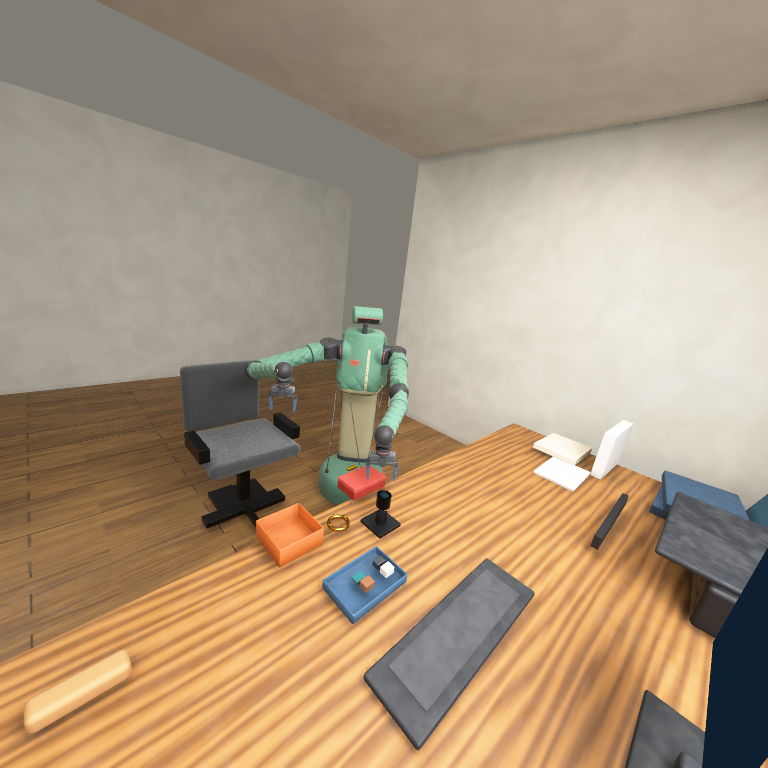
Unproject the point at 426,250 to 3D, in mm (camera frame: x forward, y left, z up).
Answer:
(3954, -489, 1537)

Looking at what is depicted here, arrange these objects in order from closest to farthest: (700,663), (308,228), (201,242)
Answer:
(700,663) < (201,242) < (308,228)

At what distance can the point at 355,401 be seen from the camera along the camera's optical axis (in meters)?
2.73

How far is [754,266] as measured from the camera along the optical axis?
7.140 feet

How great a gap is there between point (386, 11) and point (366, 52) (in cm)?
38.7

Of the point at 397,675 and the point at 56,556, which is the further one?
the point at 56,556

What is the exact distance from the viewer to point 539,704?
874 mm

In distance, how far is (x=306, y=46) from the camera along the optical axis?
2.09 m

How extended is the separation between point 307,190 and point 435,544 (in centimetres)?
566.2

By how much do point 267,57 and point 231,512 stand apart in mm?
3053

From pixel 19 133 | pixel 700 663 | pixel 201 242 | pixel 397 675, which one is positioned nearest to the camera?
pixel 397 675

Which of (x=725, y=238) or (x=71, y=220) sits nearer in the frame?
(x=725, y=238)

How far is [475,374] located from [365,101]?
102.52 inches

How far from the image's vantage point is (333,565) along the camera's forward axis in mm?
1205

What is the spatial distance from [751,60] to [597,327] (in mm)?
1610

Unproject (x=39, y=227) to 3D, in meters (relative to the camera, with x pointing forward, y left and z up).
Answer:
(3.574, 3.585, 1.629)

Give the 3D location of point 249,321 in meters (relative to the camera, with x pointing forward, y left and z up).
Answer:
(5.406, 2.117, 0.984)

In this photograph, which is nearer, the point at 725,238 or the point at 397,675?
the point at 397,675

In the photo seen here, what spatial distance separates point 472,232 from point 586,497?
2752 mm

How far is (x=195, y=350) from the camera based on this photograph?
4.99 metres

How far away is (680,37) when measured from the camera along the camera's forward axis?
1.66m

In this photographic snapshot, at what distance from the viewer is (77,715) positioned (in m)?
0.75

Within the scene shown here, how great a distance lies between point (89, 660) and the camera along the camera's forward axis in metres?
0.85
